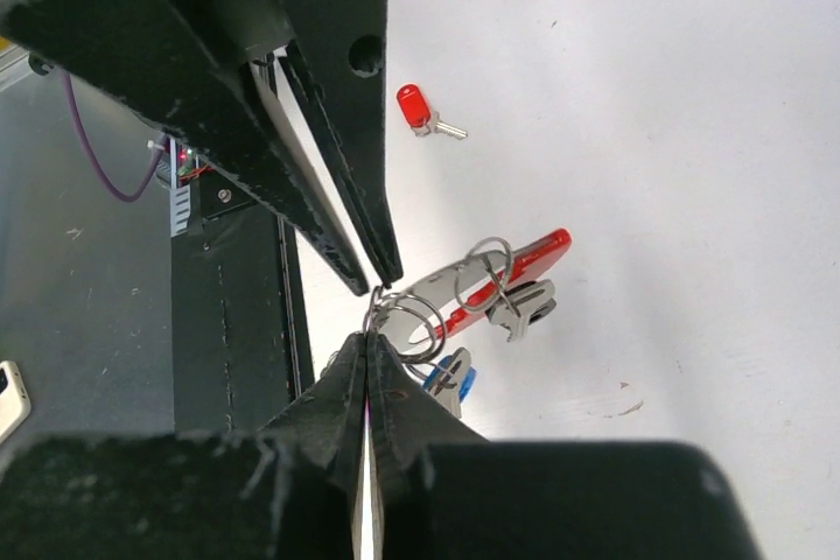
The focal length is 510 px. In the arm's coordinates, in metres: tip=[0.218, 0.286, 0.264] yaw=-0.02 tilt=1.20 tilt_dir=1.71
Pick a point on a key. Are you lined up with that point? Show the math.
Key: at (420, 116)
Going straight down, the gripper lands at: (503, 396)
Offset right in the picture ≈ -0.052 m
Offset up in the picture ≈ 0.245 m
Picture right, in the arm's axes = (cos(yaw), sin(yaw)) = (cos(-0.02), sin(-0.02)) = (1.000, -0.020)
Picture up, in the arm's axes = (-sin(yaw), cos(yaw)) = (0.020, 1.000)
Move = offset right · picture right + offset up · picture up = -0.052 · (1.000, -0.020) + 0.245 · (0.020, 1.000) = (-0.047, 0.246) m
Target = tip + move = (0.218, 0.286) + (-0.047, 0.246) = (0.171, 0.532) m
Length of the move = √((-0.047)² + 0.246²) = 0.250 m
Lined up (within 0.02 m)? 0.250 ≥ 0.02, so no
